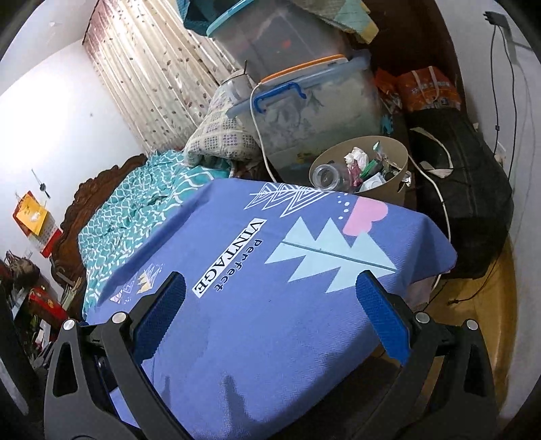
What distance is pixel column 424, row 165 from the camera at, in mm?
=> That's 545 mm.
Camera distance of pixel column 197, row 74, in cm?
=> About 120.6 cm from the camera.
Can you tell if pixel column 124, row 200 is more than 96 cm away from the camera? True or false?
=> True.
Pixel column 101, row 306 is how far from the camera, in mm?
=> It's about 490 mm away.
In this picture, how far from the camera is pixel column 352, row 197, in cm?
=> Estimated at 28.3 cm.
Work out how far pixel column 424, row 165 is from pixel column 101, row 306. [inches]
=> ~46.9 in
